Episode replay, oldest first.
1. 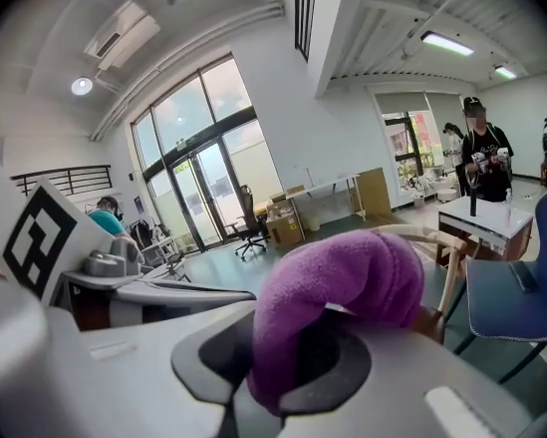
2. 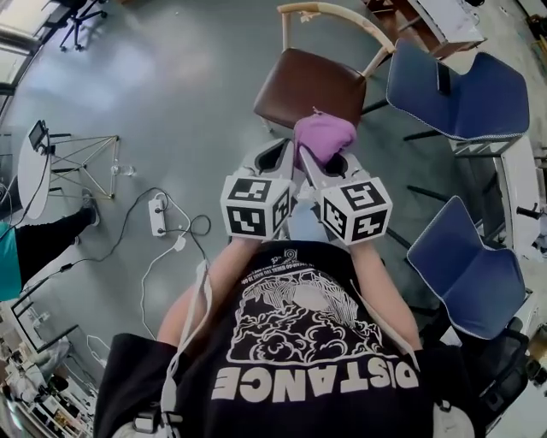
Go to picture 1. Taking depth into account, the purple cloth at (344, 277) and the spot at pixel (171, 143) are 15 feet apart.
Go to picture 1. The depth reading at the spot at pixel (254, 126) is 10 feet.
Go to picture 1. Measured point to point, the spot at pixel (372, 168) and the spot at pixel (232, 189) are 10 feet apart.
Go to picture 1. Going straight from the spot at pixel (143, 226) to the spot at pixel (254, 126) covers 12 feet.
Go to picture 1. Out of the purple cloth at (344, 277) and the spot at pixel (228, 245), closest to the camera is the purple cloth at (344, 277).
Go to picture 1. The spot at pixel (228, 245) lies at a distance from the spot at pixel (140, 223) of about 8 feet.
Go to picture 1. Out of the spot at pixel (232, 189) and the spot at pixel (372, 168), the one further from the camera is the spot at pixel (232, 189).
